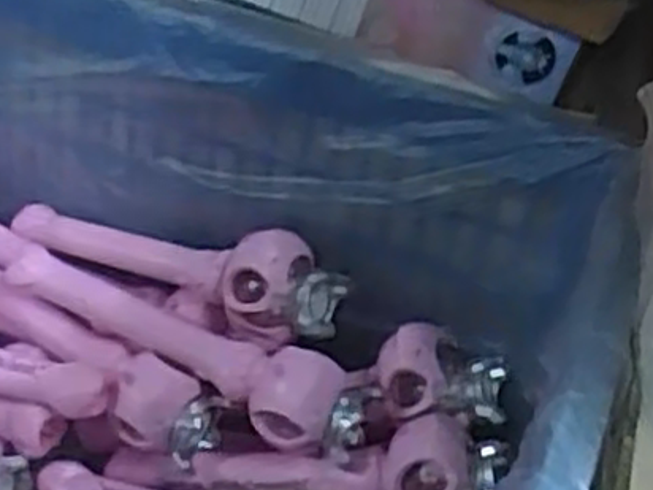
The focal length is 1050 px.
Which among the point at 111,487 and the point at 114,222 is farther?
the point at 114,222

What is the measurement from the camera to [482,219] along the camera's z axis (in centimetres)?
92.1

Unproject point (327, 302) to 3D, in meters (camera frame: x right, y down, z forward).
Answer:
(0.000, 0.051, 0.956)

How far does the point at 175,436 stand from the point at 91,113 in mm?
307

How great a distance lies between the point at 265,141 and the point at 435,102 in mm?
156

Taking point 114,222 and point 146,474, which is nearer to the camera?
point 146,474

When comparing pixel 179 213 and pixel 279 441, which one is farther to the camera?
pixel 179 213

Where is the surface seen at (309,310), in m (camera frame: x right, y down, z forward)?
(-0.015, 0.057, 0.933)

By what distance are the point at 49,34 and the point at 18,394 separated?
32.5cm

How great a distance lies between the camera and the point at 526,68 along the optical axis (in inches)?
37.03

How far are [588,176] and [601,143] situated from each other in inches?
1.27

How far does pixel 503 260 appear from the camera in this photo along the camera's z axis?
3.082ft

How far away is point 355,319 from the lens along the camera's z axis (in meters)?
1.01

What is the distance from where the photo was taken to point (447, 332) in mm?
968

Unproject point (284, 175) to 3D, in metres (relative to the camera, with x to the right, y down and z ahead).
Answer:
(-0.038, -0.063, 0.943)

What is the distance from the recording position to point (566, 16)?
0.87m

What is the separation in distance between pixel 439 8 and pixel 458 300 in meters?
0.26

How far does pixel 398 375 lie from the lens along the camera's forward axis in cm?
93.2

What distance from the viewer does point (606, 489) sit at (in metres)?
0.56

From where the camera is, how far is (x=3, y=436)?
3.036 feet

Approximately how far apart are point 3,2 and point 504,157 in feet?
1.55
